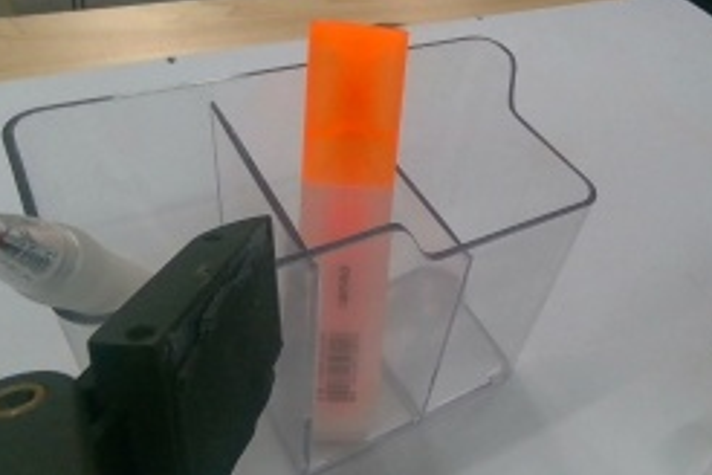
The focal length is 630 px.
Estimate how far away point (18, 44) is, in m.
0.349
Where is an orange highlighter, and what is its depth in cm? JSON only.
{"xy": [354, 175], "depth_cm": 15.6}
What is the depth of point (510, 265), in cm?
16.3
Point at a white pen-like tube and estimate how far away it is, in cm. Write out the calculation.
Location: (44, 253)
Edges: (29, 296), (68, 228)
Apparent span = √((68 - 29)² + (296 - 228)²) = 78 px
Actual span ≈ 1.0 cm
Distance from the camera = focal length × actual span / apparent span = 630 × 1.0 / 78 = 8.1 cm
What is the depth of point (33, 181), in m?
0.132
